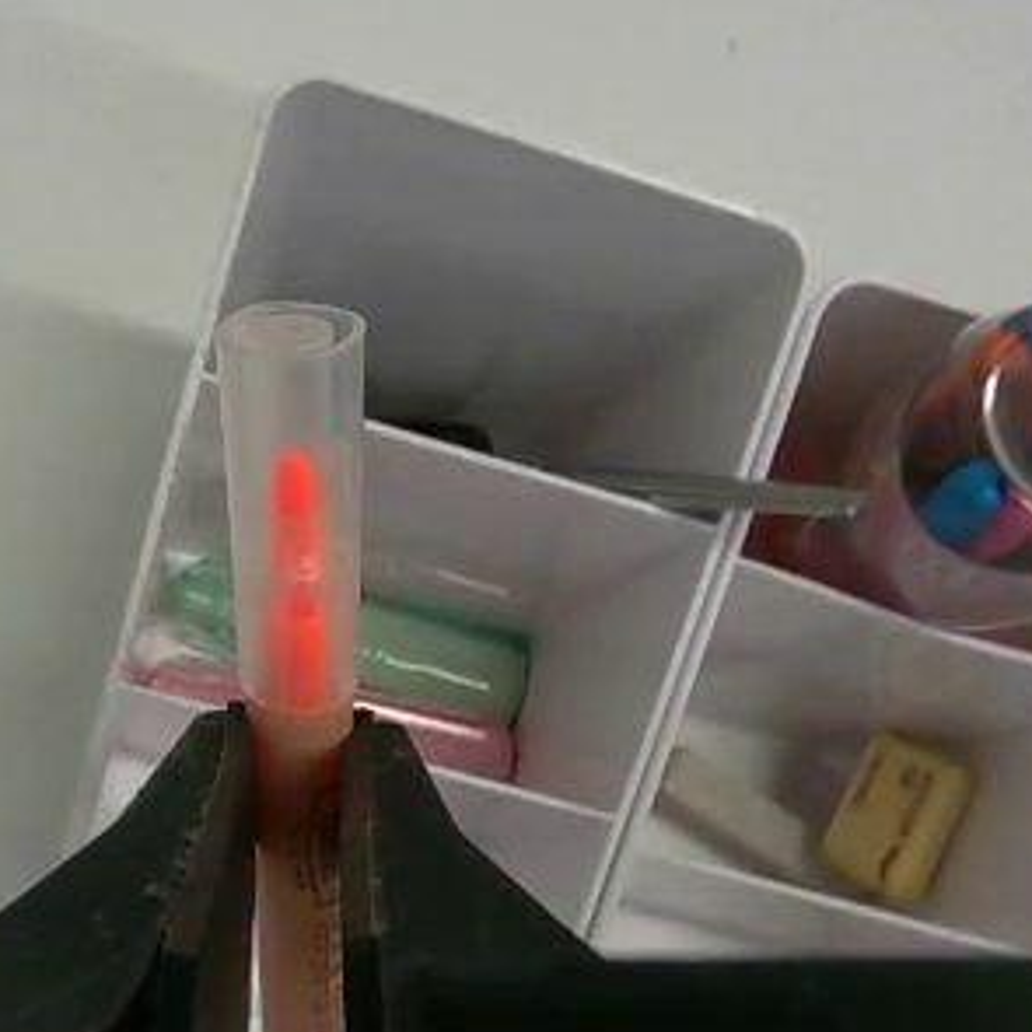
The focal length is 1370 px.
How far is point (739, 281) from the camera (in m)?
0.244
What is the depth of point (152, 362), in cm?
34.5
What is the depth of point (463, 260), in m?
0.263
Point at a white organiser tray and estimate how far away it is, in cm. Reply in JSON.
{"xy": [589, 313], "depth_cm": 27.0}
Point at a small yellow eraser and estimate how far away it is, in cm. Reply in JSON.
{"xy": [893, 827], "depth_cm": 30.3}
